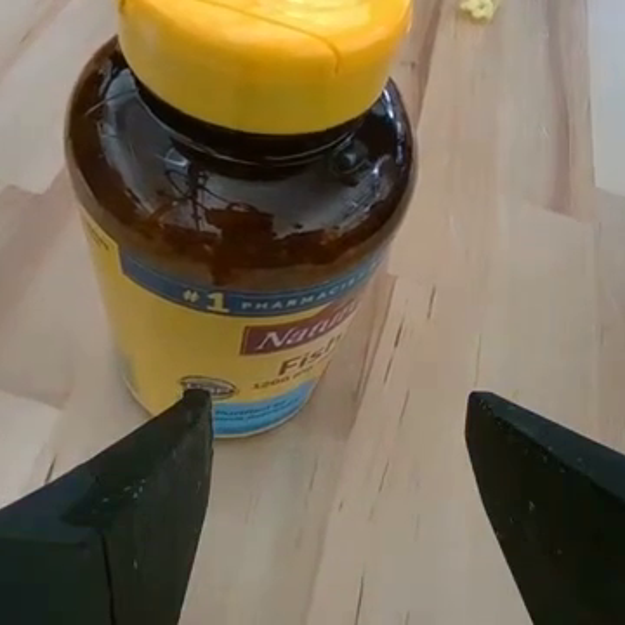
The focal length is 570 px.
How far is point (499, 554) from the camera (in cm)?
18.2
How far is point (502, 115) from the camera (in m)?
0.294
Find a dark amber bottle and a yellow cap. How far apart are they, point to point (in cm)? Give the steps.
Dark amber bottle: pixel (242, 200), depth: about 9.9 cm
Yellow cap: pixel (266, 66), depth: about 7.9 cm
Difference across the image: about 1.6 cm
Depth difference = 9.9 - 7.9 = 2.0 cm
Distance = sqrt(difference across the image^2 + depth difference^2) = sqrt(1.6^2 + 2.0^2) = 2.6 cm
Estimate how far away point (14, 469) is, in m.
0.171
